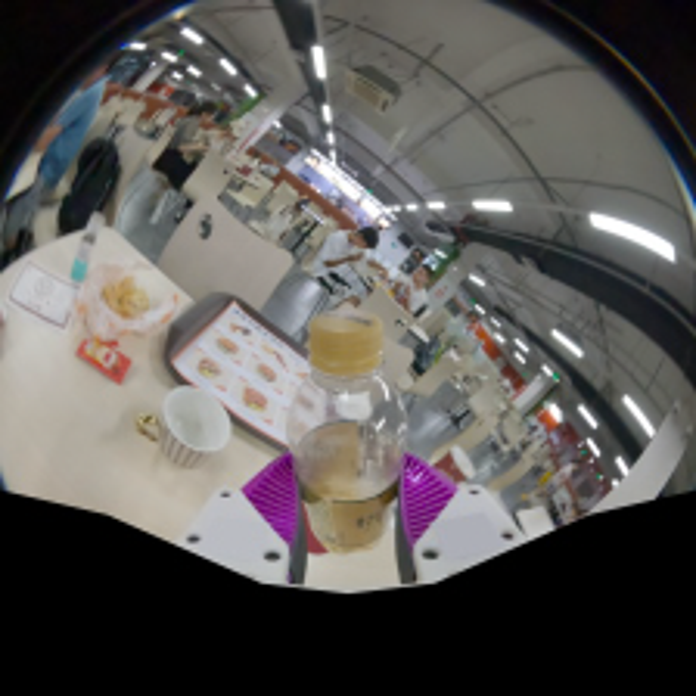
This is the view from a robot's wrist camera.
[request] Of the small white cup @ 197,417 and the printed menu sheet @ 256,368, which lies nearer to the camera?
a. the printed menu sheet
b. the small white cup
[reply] b.
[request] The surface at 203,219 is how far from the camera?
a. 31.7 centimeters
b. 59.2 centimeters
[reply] b.
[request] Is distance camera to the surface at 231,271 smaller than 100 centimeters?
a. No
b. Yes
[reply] b.
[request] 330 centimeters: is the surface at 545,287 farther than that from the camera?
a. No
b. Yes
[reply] b.
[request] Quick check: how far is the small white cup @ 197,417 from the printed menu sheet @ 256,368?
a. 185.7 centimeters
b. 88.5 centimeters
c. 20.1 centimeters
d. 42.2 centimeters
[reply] c.
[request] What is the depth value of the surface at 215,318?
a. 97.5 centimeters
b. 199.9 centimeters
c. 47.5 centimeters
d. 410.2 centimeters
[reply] c.
